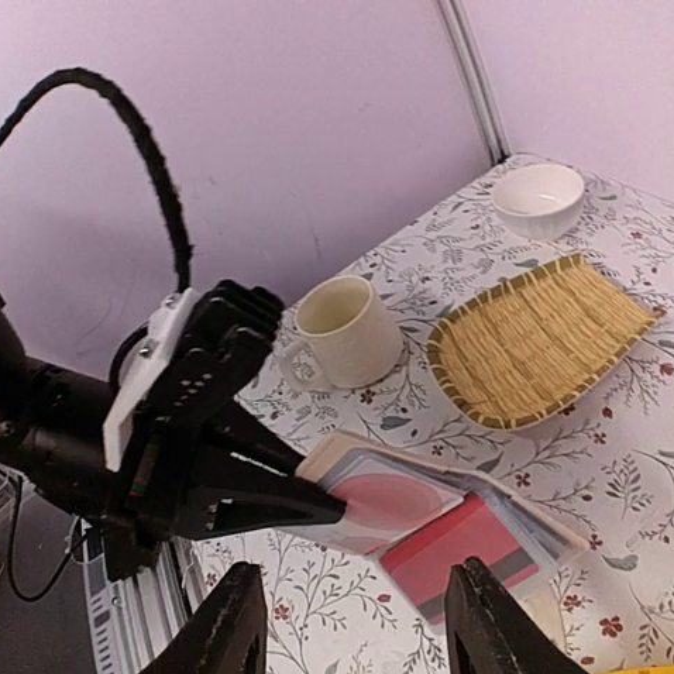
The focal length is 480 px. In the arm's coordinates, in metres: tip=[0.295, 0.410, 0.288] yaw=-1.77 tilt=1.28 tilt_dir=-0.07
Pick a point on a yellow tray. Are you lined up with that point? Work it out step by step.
Yellow tray: at (521, 351)
Spot straight below the gripper: (512, 672)
Offset right in the picture ≈ 0.065 m
Offset up in the picture ≈ 0.289 m
Picture right, in the arm's axes = (cos(yaw), sin(yaw)) = (cos(-1.77), sin(-1.77)) = (-0.198, -0.980)
Picture up, in the arm's axes = (-sin(yaw), cos(yaw)) = (0.980, -0.198)
Move = offset right · picture right + offset up · picture up = 0.065 · (-0.198, -0.980) + 0.289 · (0.980, -0.198) = (0.270, -0.121) m
Goal = tip + move = (0.295, 0.410) + (0.270, -0.121) = (0.565, 0.289) m
Distance to move = √(0.270² + (-0.121)²) = 0.296 m
Lined up (within 0.02 m)? 0.296 ≥ 0.02, so no
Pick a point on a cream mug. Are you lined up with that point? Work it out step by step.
Cream mug: at (348, 330)
Spot straight below the gripper: (512, 672)
Offset right in the picture ≈ -0.088 m
Offset up in the picture ≈ 0.315 m
Picture right, in the arm's axes = (cos(yaw), sin(yaw)) = (cos(-1.77), sin(-1.77)) = (-0.198, -0.980)
Picture up, in the arm's axes = (-sin(yaw), cos(yaw)) = (0.980, -0.198)
Move = offset right · picture right + offset up · picture up = -0.088 · (-0.198, -0.980) + 0.315 · (0.980, -0.198) = (0.326, 0.024) m
Goal = tip + move = (0.295, 0.410) + (0.326, 0.024) = (0.621, 0.434) m
Distance to move = √(0.326² + 0.024²) = 0.327 m
Lined up (within 0.02 m)? 0.327 ≥ 0.02, so no
